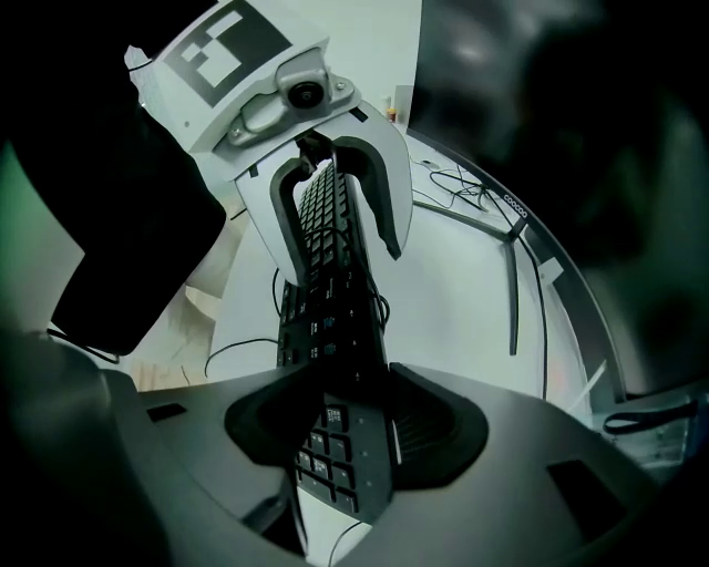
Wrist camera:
the depth at the keyboard located at (x=334, y=320)? -> 0.114 m
Which is nearer to the camera, would you say: the point at (x=302, y=296) or the point at (x=256, y=175)? -> the point at (x=256, y=175)
How far into the scene is the point at (x=249, y=368), counting from the camera? -> 0.156 m
What is the range offset of the point at (x=301, y=349) behind the point at (x=358, y=374)? -> 0.027 m
Figure out whether the point at (x=381, y=210) or the point at (x=423, y=209) is nearer the camera. -> the point at (x=381, y=210)
For the log: distance between the keyboard located at (x=334, y=320) and the point at (x=249, y=368)? -> 0.133 m
